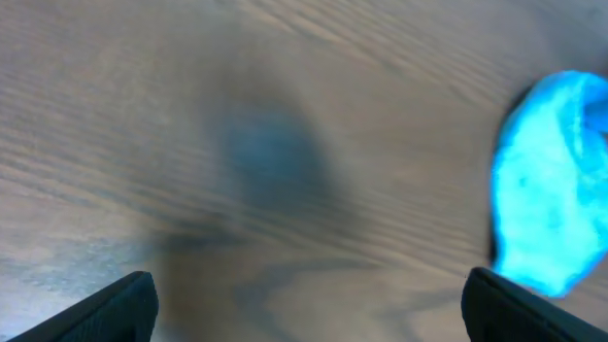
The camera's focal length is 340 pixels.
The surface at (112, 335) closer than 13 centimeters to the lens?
Yes.
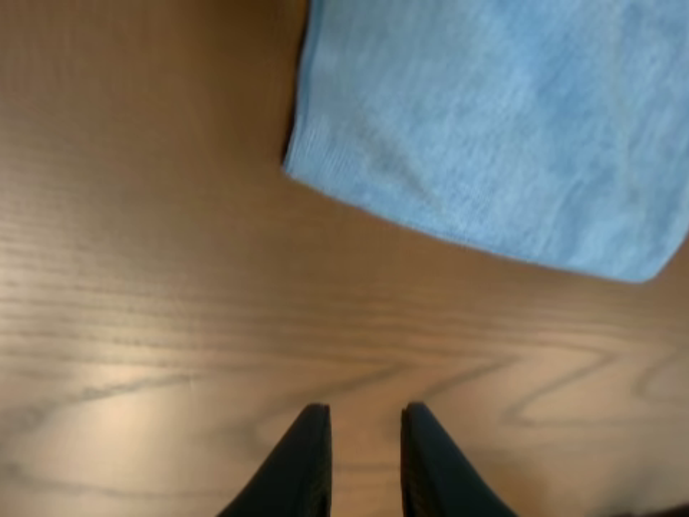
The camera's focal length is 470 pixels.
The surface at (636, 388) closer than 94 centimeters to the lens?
Yes.
